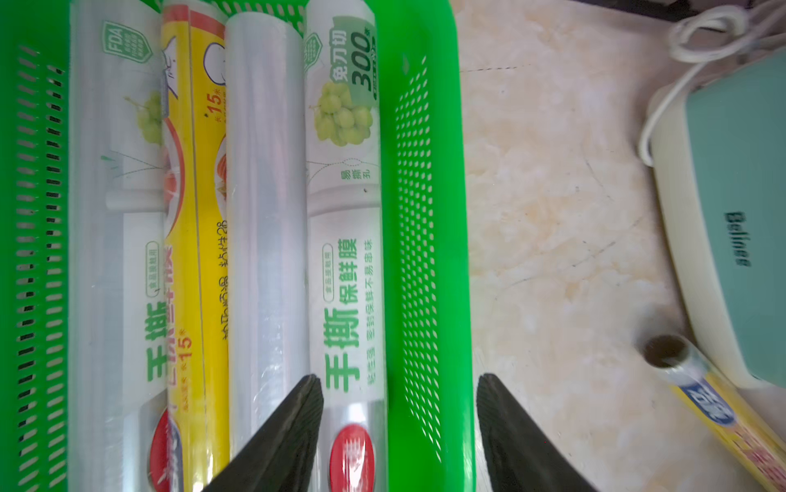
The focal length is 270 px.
The red oval badge at column 353, row 448 is how far from the camera?
=> Around 6 inches.
The green basket at column 424, row 200 is how far from the camera?
=> Around 7 inches.
The plain silvery roll at column 266, row 132 is how far from the camera?
=> Around 7 inches.
Is the red oval badge at column 353, row 448 left or right of the gripper, and by how much?
=> Left 1 inch.
Is the arm lined up on the green basket at column 424, row 200, give or take 0.6 inches?
=> No.
Would the gripper have to move left or right to meet the plain silvery roll at column 266, row 132?
=> Left.
